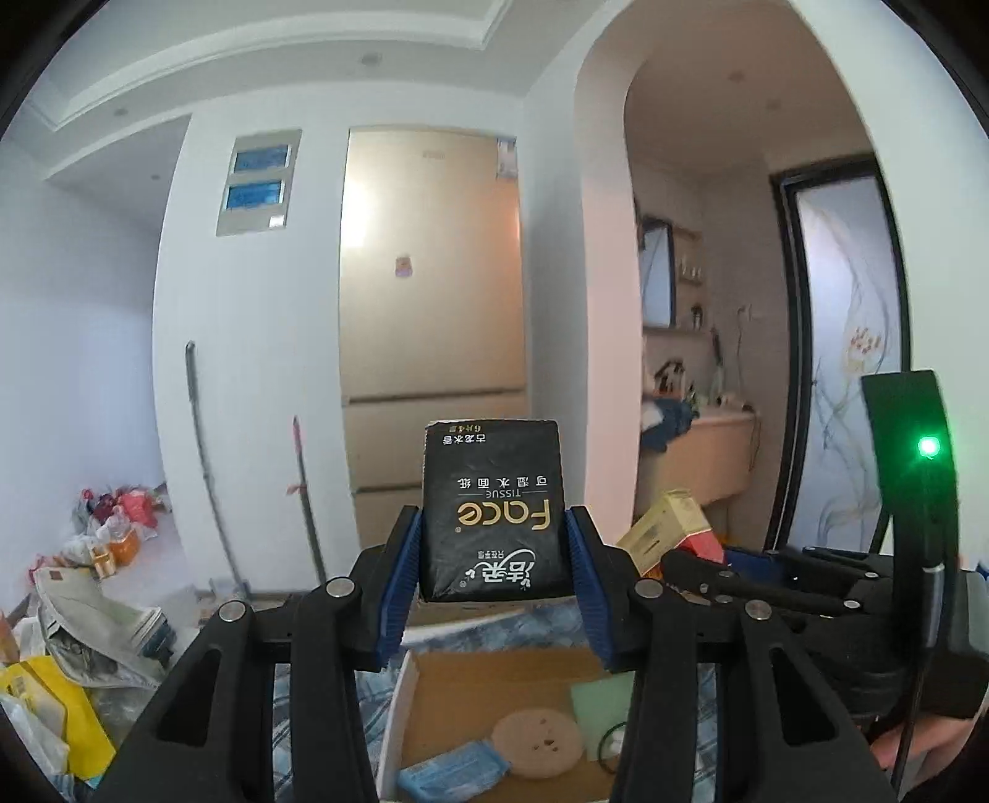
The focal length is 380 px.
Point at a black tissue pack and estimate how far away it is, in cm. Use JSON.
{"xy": [492, 478], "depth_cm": 11.9}
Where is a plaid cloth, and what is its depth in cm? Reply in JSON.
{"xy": [544, 626], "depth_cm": 42.6}
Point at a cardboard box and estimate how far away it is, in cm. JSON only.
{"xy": [451, 698], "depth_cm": 30.2}
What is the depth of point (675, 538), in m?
0.178
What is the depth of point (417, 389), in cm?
100.4
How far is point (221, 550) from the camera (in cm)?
130.5
